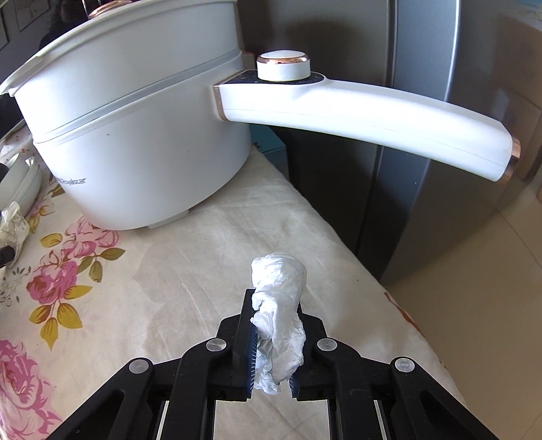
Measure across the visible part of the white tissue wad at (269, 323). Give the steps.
Physical size ≈ 2.0 cm
Endpoints: (251, 323), (302, 323)
Size in pixels = 302 - 251 = 51 px
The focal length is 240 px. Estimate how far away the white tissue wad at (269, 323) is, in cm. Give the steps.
Depth = focal length · physical size / size in pixels = 240 · 2.0 / 51 = 9.4 cm
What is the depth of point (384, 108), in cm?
12.3
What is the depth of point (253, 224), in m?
0.200
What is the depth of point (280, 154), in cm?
50.4
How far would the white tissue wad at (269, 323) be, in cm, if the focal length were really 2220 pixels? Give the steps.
Depth = focal length · physical size / size in pixels = 2220 · 2.0 / 51 = 87.1 cm
